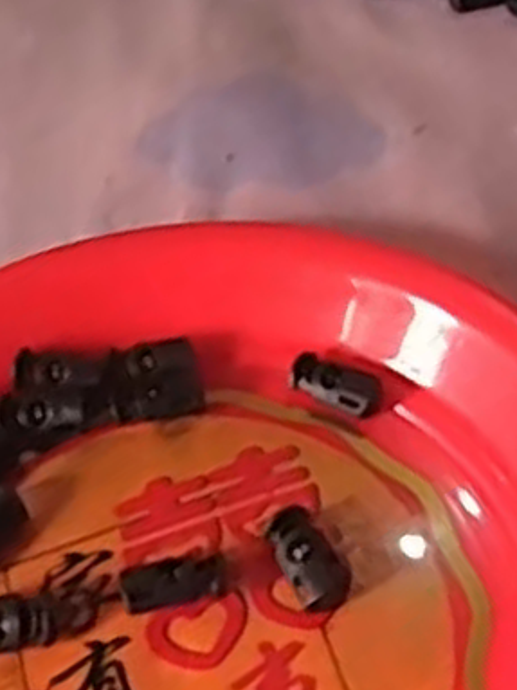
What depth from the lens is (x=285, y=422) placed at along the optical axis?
0.36 meters

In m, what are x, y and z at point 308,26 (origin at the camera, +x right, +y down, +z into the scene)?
(0.020, -0.124, 0.462)

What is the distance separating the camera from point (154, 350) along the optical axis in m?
0.38

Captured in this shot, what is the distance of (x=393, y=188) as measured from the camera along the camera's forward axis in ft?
1.35

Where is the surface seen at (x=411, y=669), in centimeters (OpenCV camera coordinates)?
(3.8, 7.9, 31.4)

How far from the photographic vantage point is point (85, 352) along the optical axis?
0.38 metres

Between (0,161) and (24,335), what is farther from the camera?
(0,161)

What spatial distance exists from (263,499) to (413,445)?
4.5cm

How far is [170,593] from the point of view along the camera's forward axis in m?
0.33

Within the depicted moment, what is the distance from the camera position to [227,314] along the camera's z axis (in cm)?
37.8

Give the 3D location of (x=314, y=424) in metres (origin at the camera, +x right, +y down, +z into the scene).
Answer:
(0.017, 0.023, 0.362)

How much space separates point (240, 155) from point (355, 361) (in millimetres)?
99

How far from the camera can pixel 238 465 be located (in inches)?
14.00

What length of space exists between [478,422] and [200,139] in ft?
0.49

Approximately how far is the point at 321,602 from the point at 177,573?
3.8 cm

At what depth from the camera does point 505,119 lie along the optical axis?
1.411 feet

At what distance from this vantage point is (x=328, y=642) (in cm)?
32.0

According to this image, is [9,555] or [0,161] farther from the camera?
[0,161]

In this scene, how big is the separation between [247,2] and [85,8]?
65mm

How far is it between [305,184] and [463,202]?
5.5cm
